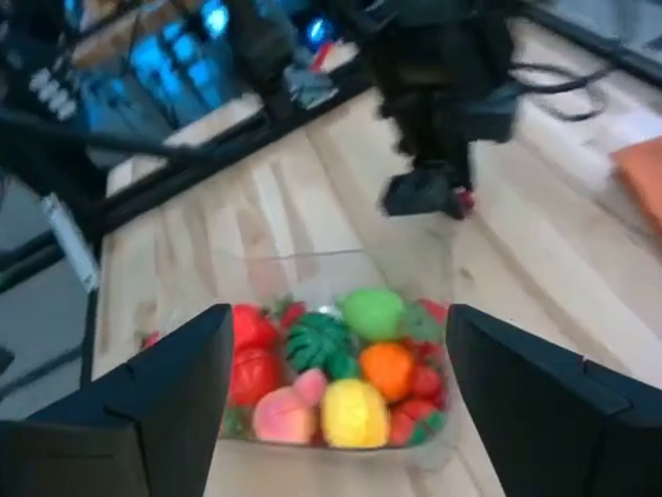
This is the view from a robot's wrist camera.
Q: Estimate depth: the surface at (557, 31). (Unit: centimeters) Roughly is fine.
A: From the viewpoint of this photo, the surface at (557, 31) is 60 centimeters away.
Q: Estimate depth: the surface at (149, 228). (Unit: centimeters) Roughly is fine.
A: From the viewpoint of this photo, the surface at (149, 228) is 68 centimeters away.
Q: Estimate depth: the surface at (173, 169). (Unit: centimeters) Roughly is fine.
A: From the viewpoint of this photo, the surface at (173, 169) is 72 centimeters away.
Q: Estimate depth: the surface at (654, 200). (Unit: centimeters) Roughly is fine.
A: From the viewpoint of this photo, the surface at (654, 200) is 40 centimeters away.
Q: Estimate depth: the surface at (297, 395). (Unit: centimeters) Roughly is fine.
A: From the viewpoint of this photo, the surface at (297, 395) is 38 centimeters away.
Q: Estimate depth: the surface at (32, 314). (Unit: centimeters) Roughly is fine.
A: From the viewpoint of this photo, the surface at (32, 314) is 66 centimeters away.
